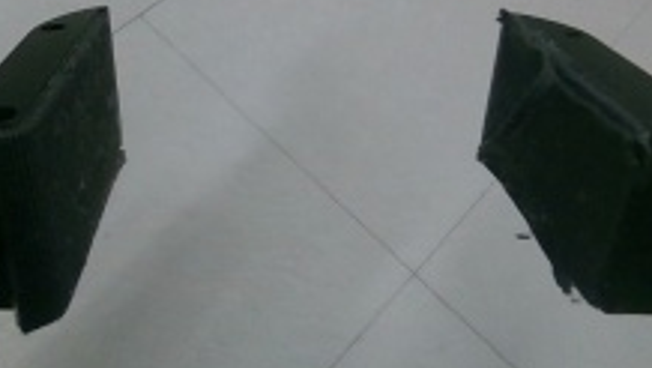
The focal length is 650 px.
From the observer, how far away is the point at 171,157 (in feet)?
0.487

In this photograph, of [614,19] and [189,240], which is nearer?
[189,240]

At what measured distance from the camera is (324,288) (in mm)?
144

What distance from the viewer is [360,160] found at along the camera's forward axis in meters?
0.158

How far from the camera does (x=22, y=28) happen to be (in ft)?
0.503

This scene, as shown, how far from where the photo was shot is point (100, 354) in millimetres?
130

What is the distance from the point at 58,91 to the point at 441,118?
10.7cm

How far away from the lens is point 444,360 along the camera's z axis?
0.472ft

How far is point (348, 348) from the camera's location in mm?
140

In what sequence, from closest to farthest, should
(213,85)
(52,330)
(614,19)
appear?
1. (52,330)
2. (213,85)
3. (614,19)

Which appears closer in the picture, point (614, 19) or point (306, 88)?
point (306, 88)

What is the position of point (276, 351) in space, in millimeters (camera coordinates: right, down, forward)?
(-11, 34, 137)

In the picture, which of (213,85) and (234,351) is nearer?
(234,351)

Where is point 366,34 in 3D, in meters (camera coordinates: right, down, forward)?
(0.010, -0.040, 0.172)

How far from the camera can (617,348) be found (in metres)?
0.152

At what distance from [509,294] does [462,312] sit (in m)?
0.012

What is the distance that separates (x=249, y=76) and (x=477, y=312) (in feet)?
0.250

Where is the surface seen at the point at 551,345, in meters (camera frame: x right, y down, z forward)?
(0.048, 0.034, 0.150)

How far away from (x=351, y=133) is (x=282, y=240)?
3.3 cm

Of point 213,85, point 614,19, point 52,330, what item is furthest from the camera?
point 614,19

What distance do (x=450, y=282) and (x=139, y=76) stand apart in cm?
8.8

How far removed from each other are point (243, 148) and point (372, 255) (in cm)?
3.9

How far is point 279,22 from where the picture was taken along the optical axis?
0.169 meters
